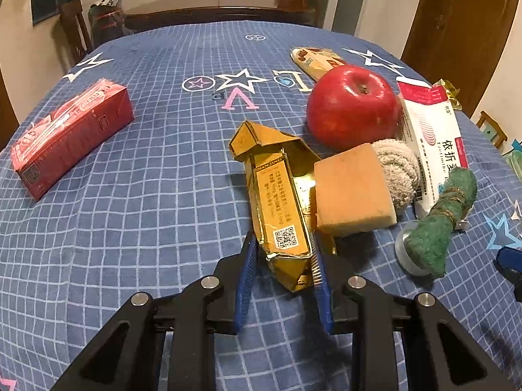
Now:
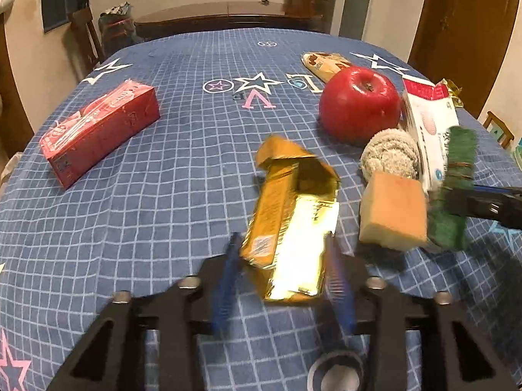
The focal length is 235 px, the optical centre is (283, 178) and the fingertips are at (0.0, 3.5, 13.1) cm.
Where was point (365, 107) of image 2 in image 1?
[358, 113]
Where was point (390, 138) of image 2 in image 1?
[388, 152]
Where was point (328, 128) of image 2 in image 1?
[316, 134]
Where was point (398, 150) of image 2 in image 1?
[396, 166]
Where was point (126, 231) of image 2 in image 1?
[93, 253]
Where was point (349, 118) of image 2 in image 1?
[340, 123]
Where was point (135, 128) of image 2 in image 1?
[106, 133]
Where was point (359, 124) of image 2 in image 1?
[351, 132]
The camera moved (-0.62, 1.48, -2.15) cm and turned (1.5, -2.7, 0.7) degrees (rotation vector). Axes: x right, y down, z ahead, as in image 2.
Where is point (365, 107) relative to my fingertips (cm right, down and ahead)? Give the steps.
Same point in image 1: (358, 113)
Lens distortion: too large to triangulate
Depth ≈ 18.2 cm
Right of the camera ≈ 6.8 cm
Down from the camera ≈ -5.9 cm
From the fingertips = (right, down, depth) − fingertips = (6.8, -5.9, 18.2) − (0.0, 3.5, 13.1) = (6.8, -9.4, 5.1) cm
Between the fingers? no
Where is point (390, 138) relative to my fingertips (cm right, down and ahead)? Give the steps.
Same point in image 1: (388, 152)
Lens distortion: too large to triangulate
Depth ≈ 16.9 cm
Right of the camera ≈ 8.4 cm
Down from the camera ≈ -3.1 cm
From the fingertips = (right, down, depth) − fingertips = (8.4, -3.1, 16.9) − (0.0, 3.5, 13.1) = (8.4, -6.6, 3.8) cm
Between the fingers? no
